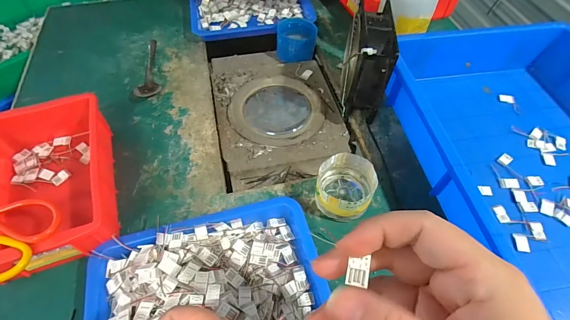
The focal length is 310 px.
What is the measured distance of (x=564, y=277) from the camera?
0.319m

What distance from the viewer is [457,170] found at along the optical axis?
0.308 meters

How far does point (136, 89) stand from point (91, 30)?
186 mm

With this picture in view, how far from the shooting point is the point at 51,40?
1.693ft

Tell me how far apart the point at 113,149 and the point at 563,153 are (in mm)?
577

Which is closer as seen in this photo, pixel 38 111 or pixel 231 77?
pixel 38 111

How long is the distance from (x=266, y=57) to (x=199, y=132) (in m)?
0.189

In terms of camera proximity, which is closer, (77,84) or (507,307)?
(507,307)

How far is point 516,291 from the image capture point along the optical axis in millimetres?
135

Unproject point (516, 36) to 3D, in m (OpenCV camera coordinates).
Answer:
(0.325, -0.173, 0.440)

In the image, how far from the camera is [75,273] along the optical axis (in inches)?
12.62

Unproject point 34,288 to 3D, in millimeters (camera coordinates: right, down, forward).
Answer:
(-250, 129, 313)

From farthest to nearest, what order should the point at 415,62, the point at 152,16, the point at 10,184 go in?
the point at 152,16 → the point at 415,62 → the point at 10,184

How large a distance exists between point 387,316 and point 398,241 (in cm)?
3.7

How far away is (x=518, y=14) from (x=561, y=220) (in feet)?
2.909

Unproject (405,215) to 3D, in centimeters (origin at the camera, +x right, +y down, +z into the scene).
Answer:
(6.1, 2.8, 16.0)

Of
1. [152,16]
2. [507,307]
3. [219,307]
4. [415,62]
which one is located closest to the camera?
[507,307]

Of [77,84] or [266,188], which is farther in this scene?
[77,84]

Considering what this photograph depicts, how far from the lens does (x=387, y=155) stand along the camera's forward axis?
0.407 meters

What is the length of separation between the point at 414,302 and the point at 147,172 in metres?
0.331

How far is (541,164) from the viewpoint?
0.390 m

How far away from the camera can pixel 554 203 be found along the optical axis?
1.174ft

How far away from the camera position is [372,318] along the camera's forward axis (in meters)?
0.145
